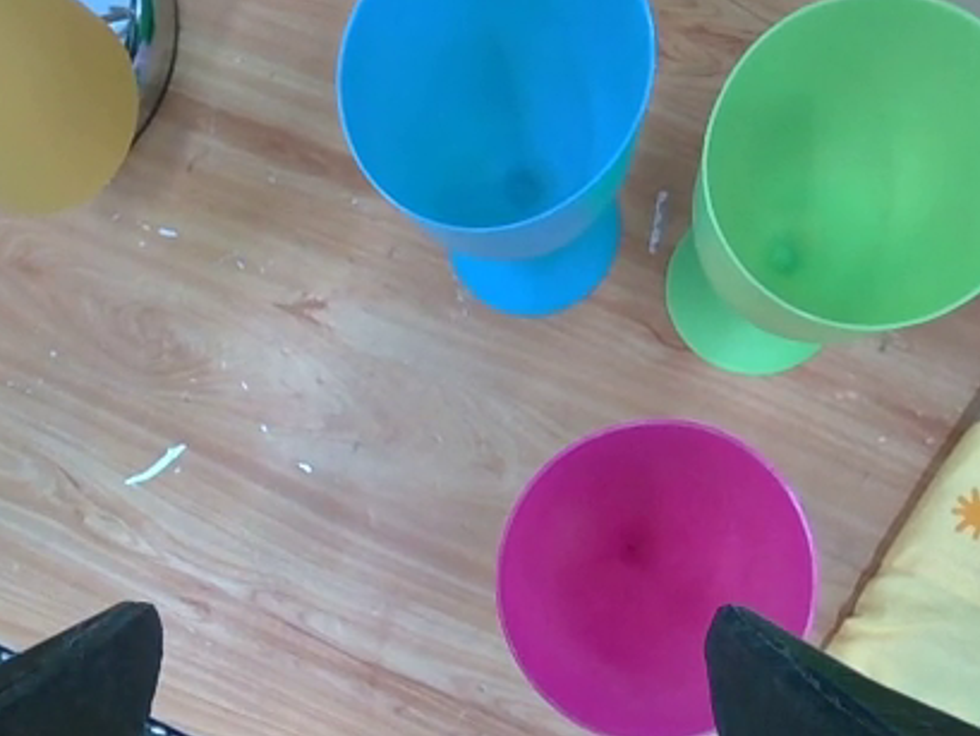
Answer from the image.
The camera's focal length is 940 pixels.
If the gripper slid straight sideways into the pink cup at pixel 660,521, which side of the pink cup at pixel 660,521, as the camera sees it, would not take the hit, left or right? right
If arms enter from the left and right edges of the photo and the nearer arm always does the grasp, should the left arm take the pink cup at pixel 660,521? no
